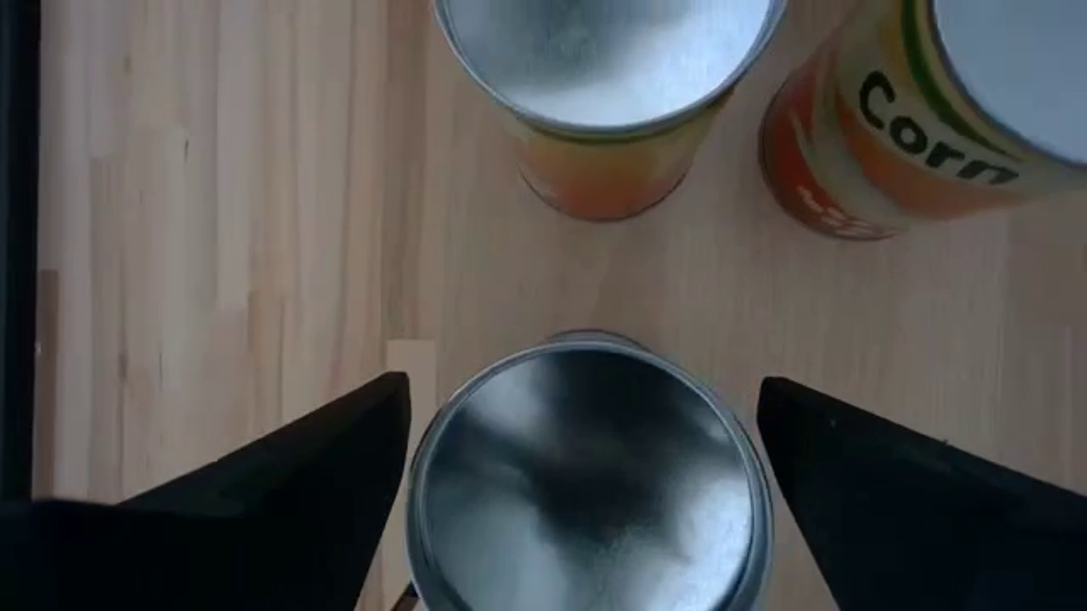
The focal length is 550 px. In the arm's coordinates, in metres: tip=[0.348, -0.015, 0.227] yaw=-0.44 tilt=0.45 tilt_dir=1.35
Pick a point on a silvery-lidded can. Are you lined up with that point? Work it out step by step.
Silvery-lidded can: pixel (585, 493)
Spot straight below the gripper: (598, 406)
Gap right in the picture ≈ -0.003 m
Gap up in the picture ≈ -0.016 m
Picture right, in the arm's axes = (cos(yaw), sin(yaw)) = (cos(-0.44), sin(-0.44)) = (0.905, -0.426)
Picture up, in the arm's axes = (-sin(yaw), cos(yaw)) = (0.426, 0.905)
Move = gap right * picture right + gap up * picture up = -0.003 * (0.905, -0.426) + (-0.016) * (0.426, 0.905) = (-0.010, -0.013) m
Goal = tip + move = (0.348, -0.015) + (-0.010, -0.013) = (0.338, -0.028) m
Distance to move = sqrt((-0.010)^2 + (-0.013)^2) = 0.016 m
Lined up (within 0.02 m)? 0.016 < 0.02, so yes
